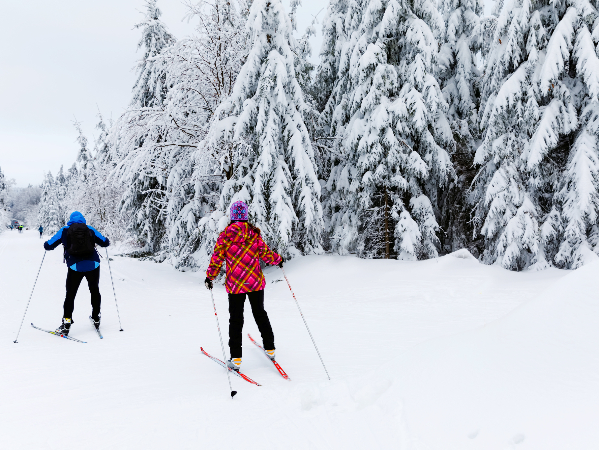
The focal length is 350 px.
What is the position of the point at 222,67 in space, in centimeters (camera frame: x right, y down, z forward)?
(-240, -496, 1100)

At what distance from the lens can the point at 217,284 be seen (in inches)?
442

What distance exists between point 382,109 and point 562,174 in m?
5.09

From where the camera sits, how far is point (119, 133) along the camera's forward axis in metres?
11.3

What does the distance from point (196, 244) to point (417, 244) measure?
8.20 meters

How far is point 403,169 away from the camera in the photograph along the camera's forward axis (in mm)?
10957

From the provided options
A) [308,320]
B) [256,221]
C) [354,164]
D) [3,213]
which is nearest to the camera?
[308,320]

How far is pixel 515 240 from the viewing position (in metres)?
8.99

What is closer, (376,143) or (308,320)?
(308,320)

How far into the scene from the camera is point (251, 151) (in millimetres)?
10167

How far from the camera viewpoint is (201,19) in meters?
10.5

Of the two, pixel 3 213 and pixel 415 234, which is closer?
pixel 415 234

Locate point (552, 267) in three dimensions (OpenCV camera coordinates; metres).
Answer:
(6.47, 1.09, 8.76)

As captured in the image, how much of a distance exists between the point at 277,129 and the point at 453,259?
600 centimetres

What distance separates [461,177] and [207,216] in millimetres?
8641

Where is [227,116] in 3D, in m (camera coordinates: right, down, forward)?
(-2.18, -3.28, 10.57)

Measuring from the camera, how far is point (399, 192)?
36.4 feet

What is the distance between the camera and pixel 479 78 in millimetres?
12252

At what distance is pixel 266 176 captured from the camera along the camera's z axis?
1014 cm

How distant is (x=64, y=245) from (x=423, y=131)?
32.0 feet

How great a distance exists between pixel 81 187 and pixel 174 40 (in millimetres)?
20863

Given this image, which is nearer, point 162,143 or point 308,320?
point 308,320

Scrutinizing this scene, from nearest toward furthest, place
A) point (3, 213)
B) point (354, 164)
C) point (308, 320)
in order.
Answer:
point (308, 320)
point (354, 164)
point (3, 213)
